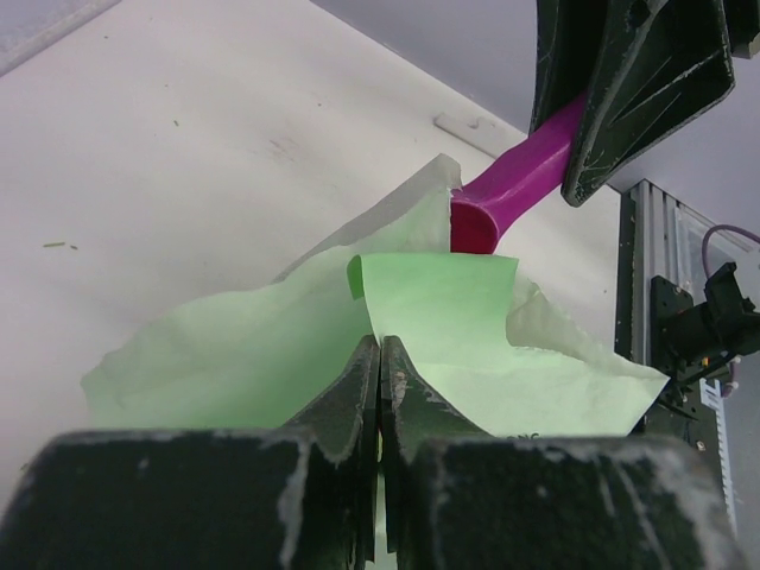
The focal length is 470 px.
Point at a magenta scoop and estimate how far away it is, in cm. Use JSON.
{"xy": [529, 171], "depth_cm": 20.5}
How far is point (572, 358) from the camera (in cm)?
22.2
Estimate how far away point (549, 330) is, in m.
0.222
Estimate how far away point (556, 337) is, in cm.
22.3
